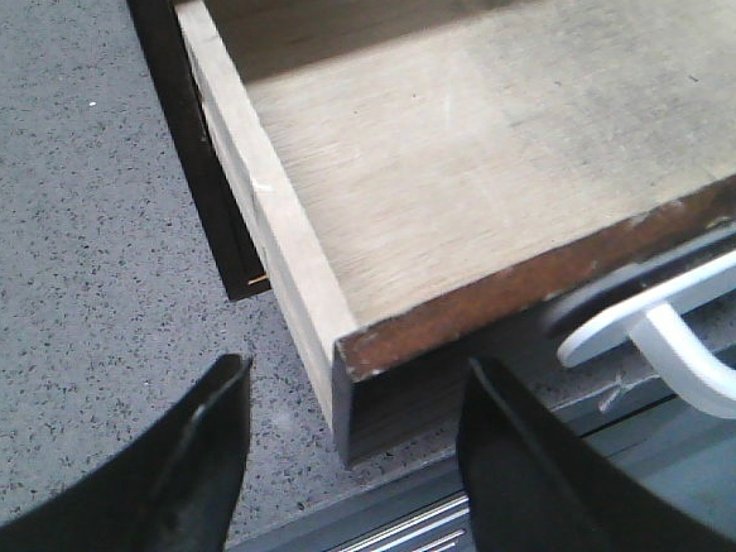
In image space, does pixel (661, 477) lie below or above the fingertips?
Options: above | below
below

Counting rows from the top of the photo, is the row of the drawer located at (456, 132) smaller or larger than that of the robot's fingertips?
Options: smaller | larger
smaller

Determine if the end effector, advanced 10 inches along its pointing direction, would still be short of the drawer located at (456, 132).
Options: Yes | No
No

